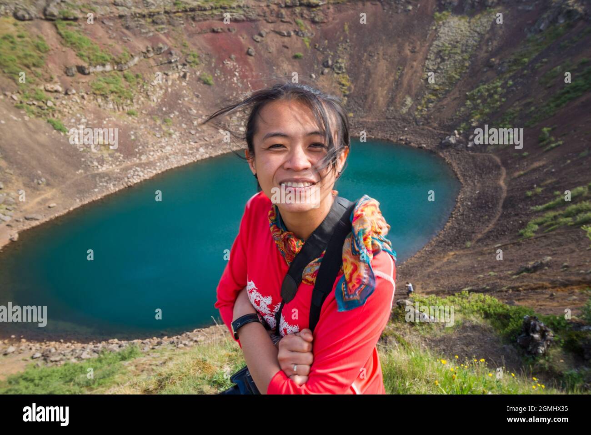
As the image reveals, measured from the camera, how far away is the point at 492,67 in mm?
30516

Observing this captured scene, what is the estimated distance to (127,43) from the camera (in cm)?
3022

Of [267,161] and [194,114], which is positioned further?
[194,114]

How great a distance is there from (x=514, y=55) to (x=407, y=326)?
2846 cm

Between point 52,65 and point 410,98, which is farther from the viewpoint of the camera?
point 410,98

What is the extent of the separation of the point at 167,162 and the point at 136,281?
1133cm

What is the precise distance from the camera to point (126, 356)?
9508 mm

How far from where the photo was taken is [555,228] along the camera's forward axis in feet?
45.4

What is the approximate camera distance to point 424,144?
27.8 m

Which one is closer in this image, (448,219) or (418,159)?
(448,219)

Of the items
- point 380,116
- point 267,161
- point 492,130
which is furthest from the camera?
point 380,116

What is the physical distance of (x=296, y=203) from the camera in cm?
175

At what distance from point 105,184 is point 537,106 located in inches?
977

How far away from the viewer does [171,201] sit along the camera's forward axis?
874 inches

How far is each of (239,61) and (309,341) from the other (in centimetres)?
3534

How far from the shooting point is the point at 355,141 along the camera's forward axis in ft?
97.7

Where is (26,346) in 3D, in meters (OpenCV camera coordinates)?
(-7.64, 3.68, 11.82)

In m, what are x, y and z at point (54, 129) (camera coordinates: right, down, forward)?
(-13.63, -4.95, 23.55)

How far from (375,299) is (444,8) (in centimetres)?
4112

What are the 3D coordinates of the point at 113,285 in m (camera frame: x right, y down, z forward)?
(-6.94, 2.57, 15.85)

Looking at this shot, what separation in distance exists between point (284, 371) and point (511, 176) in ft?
69.5

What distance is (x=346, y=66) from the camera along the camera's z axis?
35281 millimetres

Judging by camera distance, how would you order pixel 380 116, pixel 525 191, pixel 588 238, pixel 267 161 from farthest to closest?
pixel 380 116, pixel 525 191, pixel 588 238, pixel 267 161
